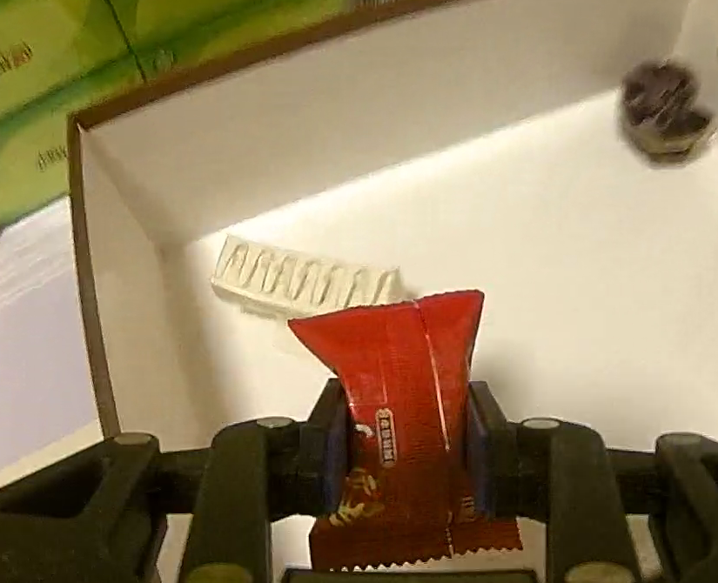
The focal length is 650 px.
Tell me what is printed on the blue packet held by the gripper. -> The packet in the gripper is red, not blue, and it has a small pale label and some gold-coloured printing on it.
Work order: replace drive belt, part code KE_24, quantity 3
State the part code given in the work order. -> KE_24
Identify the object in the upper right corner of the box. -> It is a small, dark, roundish item with a lighter base, though exactly what it is isn't clear.
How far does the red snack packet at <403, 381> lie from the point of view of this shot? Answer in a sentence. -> Measured from the camera, the red snack packet at <403, 381> is 133 millimeters away.
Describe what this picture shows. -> A black gripper holds a shiny wrapped packet above a white-lined box containing a pale ridged object and a dark round item, with green packaging outside the box.
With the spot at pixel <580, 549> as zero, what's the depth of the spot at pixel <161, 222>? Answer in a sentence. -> Subtracting the depth of the spot at pixel <580, 549> from that of the spot at pixel <161, 222> gives 254 millimeters.
